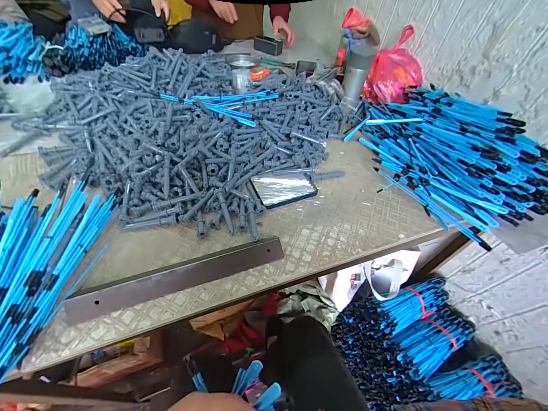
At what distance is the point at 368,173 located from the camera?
582mm

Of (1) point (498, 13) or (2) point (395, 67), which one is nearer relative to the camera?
(1) point (498, 13)

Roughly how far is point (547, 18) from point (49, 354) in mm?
1027

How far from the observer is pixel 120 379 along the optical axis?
80.1cm

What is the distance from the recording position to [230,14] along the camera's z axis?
3.190 feet

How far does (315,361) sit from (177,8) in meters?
1.853

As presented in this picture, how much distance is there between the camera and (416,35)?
0.724 meters

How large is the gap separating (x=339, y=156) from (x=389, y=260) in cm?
37.7

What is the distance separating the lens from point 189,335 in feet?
3.212

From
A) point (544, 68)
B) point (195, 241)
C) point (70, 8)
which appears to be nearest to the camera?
point (195, 241)

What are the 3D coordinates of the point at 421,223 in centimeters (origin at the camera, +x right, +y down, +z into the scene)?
(29.9, 3.6, 47.9)

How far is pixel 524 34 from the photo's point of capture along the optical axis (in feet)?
1.674

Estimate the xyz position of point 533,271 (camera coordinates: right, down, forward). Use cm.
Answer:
(63.0, 16.0, 57.4)

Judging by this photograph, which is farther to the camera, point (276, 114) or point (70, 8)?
point (70, 8)

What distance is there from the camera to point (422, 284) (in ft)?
2.548

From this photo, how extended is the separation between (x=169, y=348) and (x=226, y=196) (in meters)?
0.801

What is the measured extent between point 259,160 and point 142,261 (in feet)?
1.031

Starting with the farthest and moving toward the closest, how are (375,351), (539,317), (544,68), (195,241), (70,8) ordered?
1. (70,8)
2. (375,351)
3. (539,317)
4. (544,68)
5. (195,241)

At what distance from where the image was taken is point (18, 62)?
73.2cm

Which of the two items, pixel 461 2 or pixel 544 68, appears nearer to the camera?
pixel 544 68

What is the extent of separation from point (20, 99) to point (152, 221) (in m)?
0.638

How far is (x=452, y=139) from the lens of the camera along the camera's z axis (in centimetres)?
52.8

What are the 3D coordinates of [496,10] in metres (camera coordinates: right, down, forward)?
(0.512, -0.447, 0.541)
